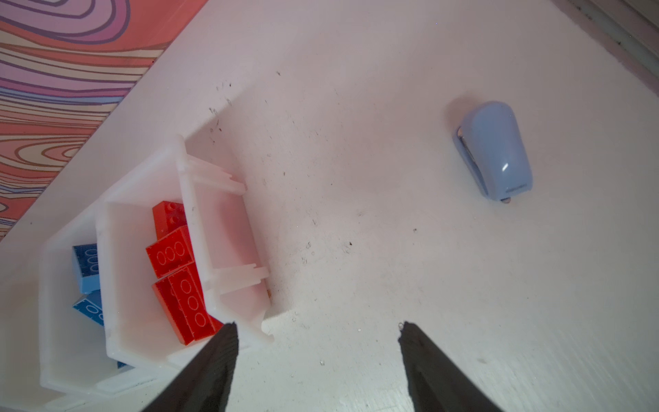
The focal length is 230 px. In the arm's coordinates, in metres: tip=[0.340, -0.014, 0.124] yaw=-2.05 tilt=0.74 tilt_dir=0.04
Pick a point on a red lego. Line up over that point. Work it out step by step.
Red lego: pixel (170, 252)
Where the gripper would land: (369, 288)
Error right in the picture ~ -0.177 m
Error up in the picture ~ 0.028 m
Picture right, in the arm's axes = (cos(yaw), sin(yaw)) = (cos(-2.05), sin(-2.05)) = (-0.461, -0.887)
Picture up, in the arm's axes = (-sin(yaw), cos(yaw)) = (0.887, -0.461)
Move = error right * picture right + error up * picture up = -0.177 * (-0.461, -0.887) + 0.028 * (0.887, -0.461) = (0.106, 0.144) m
Target = tip + move = (0.340, -0.014) + (0.106, 0.144) = (0.446, 0.130) m
Distance to move = sqrt(0.106**2 + 0.144**2) = 0.179 m
Lined up before moving (within 0.02 m)? 0.179 >= 0.02, so no
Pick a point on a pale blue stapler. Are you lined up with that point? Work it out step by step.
Pale blue stapler: pixel (486, 139)
Where the gripper would land: (369, 288)
Error right in the picture ~ 0.085 m
Error up in the picture ~ 0.096 m
Picture right, in the arm's axes = (cos(yaw), sin(yaw)) = (cos(-2.05), sin(-2.05)) = (-0.461, -0.887)
Picture up, in the arm's axes = (-sin(yaw), cos(yaw)) = (0.887, -0.461)
Move = error right * picture right + error up * picture up = 0.085 * (-0.461, -0.887) + 0.096 * (0.887, -0.461) = (0.046, -0.120) m
Target = tip + move = (0.340, -0.014) + (0.046, -0.120) = (0.386, -0.134) m
Distance to move = sqrt(0.046**2 + (-0.120)**2) = 0.129 m
Lined up (within 0.02 m)? 0.129 >= 0.02, so no
